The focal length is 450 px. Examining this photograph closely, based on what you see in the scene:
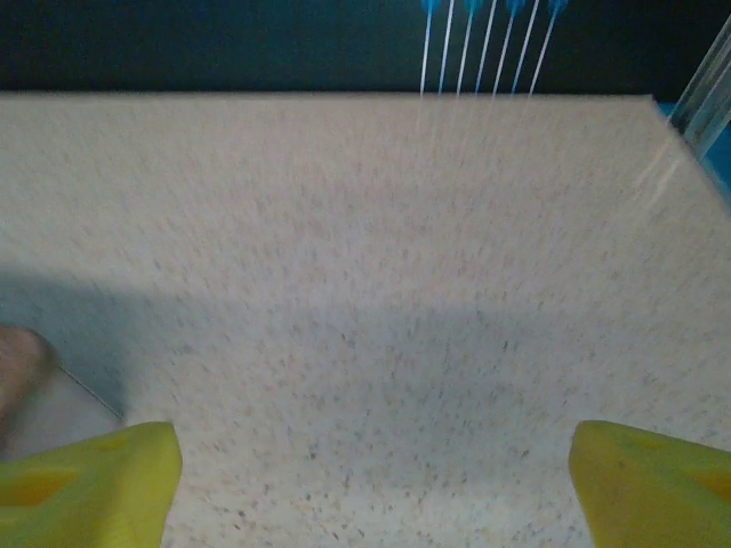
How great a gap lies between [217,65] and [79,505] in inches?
17.79

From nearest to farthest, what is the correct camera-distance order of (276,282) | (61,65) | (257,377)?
(257,377), (276,282), (61,65)

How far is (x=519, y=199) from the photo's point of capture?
35.4 centimetres

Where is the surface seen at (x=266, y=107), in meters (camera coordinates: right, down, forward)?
(-0.097, -0.164, 0.428)

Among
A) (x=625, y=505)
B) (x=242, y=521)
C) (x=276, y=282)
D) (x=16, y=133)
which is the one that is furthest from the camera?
(x=16, y=133)

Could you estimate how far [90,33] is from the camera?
410mm

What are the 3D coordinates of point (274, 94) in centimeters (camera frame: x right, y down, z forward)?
(-9.2, -18.3, 44.2)

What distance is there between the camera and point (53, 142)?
39.5 centimetres

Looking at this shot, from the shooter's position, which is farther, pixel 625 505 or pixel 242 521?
pixel 242 521

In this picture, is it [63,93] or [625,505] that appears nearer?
[625,505]

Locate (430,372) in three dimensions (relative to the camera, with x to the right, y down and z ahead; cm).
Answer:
(3.7, 5.5, 26.3)

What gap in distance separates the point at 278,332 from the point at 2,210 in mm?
250

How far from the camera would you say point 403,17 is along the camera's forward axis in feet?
1.305

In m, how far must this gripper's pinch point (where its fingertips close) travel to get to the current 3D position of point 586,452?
0.042

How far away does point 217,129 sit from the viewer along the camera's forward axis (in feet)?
1.336

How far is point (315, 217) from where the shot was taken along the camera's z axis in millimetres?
340

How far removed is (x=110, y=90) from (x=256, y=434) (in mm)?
404

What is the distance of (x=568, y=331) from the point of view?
28.0cm

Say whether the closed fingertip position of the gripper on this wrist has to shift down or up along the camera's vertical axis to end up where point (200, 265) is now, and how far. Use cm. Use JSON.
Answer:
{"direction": "up", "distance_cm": 4.4}

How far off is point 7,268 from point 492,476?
0.343 m

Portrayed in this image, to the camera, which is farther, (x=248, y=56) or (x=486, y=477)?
(x=248, y=56)

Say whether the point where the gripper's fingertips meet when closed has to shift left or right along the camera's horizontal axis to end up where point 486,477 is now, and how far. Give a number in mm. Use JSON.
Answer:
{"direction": "right", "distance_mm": 60}

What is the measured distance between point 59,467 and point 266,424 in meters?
0.179

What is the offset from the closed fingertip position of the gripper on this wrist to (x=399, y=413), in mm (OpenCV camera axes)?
(16, 40, 155)

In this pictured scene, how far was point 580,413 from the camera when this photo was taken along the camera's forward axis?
249 mm

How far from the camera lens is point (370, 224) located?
335 mm

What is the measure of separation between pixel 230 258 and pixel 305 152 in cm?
12.7
